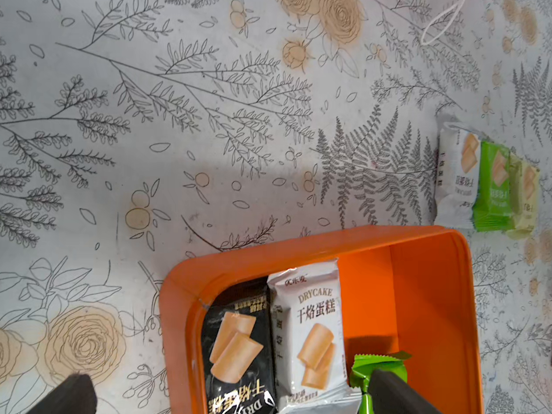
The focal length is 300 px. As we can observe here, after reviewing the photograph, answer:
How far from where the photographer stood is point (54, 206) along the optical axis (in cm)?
12.7

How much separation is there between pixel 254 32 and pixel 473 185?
0.232m

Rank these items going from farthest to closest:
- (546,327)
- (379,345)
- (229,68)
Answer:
(546,327), (379,345), (229,68)

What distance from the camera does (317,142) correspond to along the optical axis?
220mm

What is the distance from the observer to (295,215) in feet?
0.681

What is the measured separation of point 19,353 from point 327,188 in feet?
0.660

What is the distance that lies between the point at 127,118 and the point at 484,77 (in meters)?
0.352

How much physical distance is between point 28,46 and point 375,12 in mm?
244

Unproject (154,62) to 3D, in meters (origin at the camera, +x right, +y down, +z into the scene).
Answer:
(-0.067, -0.074, 0.157)

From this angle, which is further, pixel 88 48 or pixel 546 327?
pixel 546 327

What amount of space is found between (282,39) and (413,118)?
0.450 feet

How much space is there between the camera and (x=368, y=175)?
0.248 metres

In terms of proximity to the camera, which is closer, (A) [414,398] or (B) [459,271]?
(A) [414,398]

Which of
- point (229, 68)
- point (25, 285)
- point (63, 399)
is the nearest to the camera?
point (63, 399)

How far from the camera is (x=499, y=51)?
36.1 centimetres

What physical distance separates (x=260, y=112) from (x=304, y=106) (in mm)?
37

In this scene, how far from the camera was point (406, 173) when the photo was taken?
0.273m

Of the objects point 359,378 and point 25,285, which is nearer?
point 25,285

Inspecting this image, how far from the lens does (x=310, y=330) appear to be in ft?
0.547

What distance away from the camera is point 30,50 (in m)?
0.124

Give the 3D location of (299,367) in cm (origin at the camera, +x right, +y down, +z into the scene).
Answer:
(1.1, 7.9, 15.9)

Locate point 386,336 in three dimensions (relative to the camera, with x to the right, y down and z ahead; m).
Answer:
(0.084, 0.095, 0.249)

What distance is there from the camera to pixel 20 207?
120 mm
